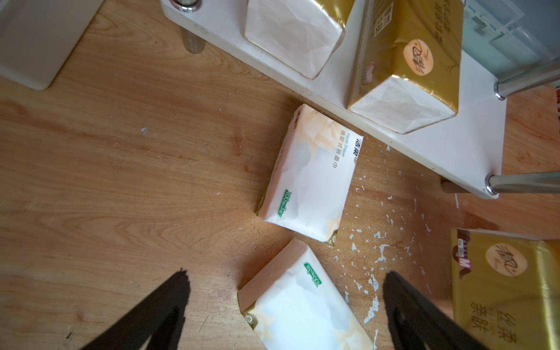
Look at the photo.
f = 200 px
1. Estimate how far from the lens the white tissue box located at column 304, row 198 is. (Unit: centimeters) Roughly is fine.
Approx. 21 centimetres.
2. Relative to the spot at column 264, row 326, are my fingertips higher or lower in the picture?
Higher.
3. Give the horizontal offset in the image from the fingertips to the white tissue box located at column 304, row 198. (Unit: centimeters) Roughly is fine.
Right: 2 centimetres.
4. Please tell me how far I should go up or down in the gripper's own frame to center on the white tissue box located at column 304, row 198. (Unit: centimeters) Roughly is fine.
Down: 3 centimetres.
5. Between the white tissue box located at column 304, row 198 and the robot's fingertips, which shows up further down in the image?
The robot's fingertips.
